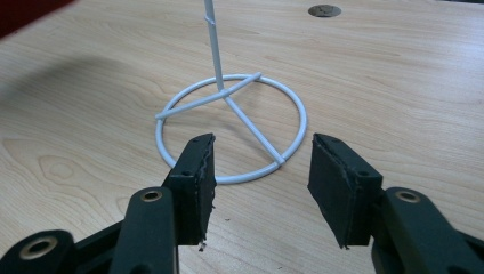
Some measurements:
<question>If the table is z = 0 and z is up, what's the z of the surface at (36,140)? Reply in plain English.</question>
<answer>Its height is 0.000 m.</answer>
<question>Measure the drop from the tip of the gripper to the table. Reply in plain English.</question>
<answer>The tips are 0.067 m up.</answer>
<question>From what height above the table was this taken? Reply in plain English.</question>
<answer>The camera is at 0.156 m.</answer>
